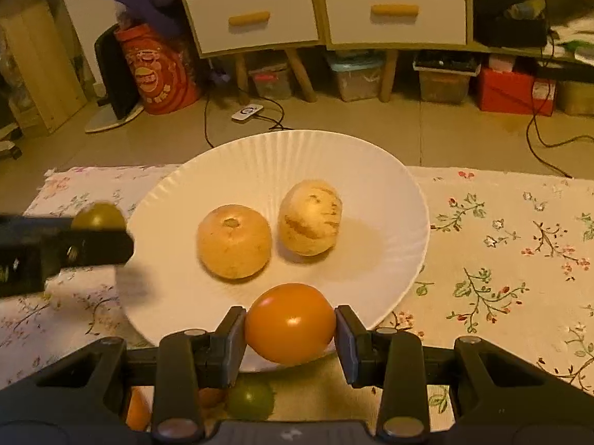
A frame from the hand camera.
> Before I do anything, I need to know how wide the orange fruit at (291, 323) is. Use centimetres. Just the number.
3
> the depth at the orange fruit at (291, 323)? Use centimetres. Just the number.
13
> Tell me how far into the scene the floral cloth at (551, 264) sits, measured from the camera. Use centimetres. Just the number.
22
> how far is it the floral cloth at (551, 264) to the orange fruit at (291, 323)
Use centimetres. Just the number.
20
